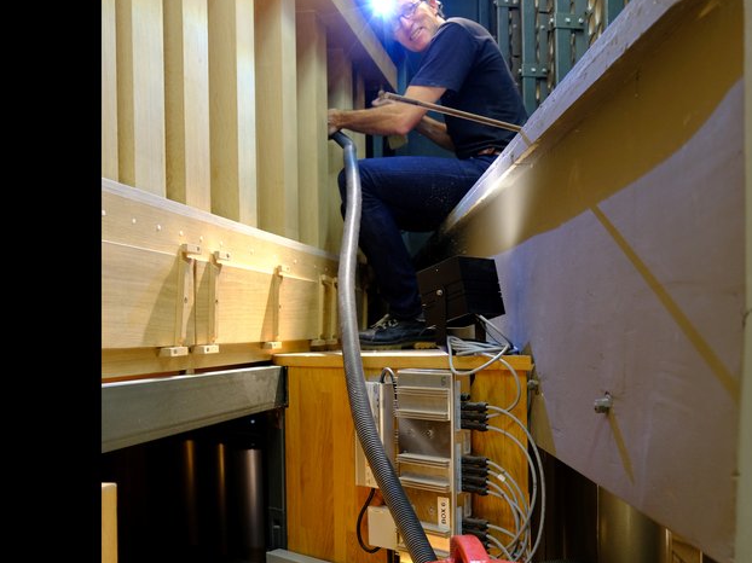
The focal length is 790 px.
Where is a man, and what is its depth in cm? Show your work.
Location: (427, 178)
Opposite edges: (387, 342), (449, 17)
Size in pixels = √((449 − 387)² + (342 − 17)²) = 331 px
Actual size ≈ 108.0 cm
Distance from the camera = focal length × actual size ÷ size in pixels = 790 × 108.0 ÷ 331 = 257.8 cm
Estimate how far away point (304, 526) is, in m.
2.236
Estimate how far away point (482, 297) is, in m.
1.855
